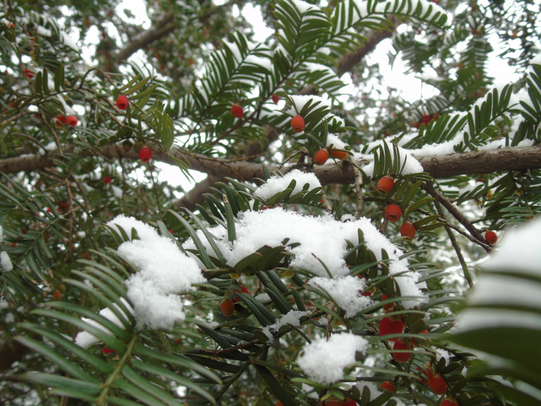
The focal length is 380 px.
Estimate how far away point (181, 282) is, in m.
0.146
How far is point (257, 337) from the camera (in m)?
0.167
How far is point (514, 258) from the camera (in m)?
0.092
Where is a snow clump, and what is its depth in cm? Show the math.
Pixel: (310, 243)
Opposite edges: (197, 231), (420, 274)
Size in pixels = √((420 − 197)² + (274 − 231)²) = 227 px
Real size ≈ 10.4 cm
Distance = focal length × real size ÷ size in pixels = 380 × 10.4 ÷ 227 = 17.4 cm
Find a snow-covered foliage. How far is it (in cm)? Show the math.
Pixel: (156, 275)
Opposite edges: (137, 220), (172, 326)
Size in pixels = √((172 − 137)² + (326 − 220)²) = 112 px
Real size ≈ 4.3 cm
Distance = focal length × real size ÷ size in pixels = 380 × 4.3 ÷ 112 = 14.6 cm
